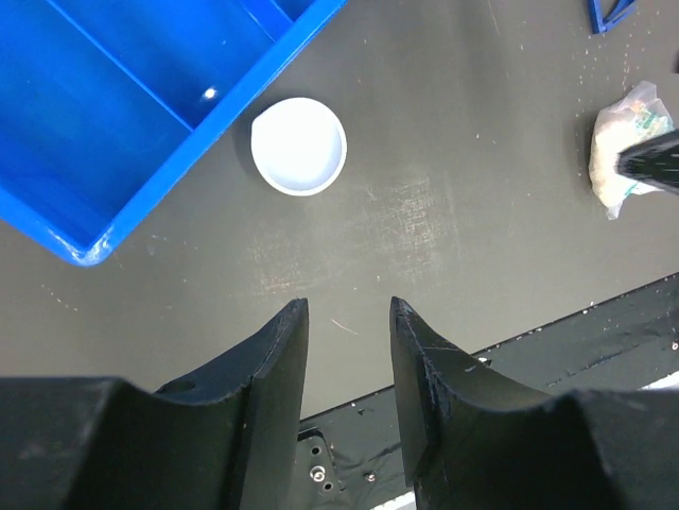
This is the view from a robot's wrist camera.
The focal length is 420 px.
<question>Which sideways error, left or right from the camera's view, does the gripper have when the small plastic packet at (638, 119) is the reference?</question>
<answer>left</answer>
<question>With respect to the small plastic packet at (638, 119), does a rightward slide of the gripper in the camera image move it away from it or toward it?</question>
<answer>toward it</answer>
